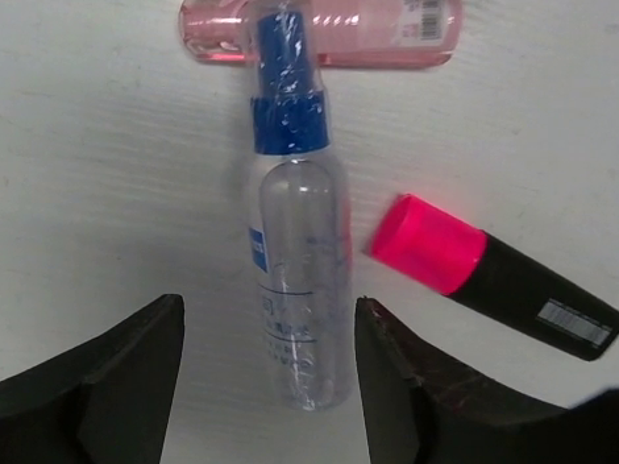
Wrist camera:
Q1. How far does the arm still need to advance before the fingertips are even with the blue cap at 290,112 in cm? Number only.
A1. 4.1

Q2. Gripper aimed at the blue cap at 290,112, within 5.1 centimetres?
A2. Yep

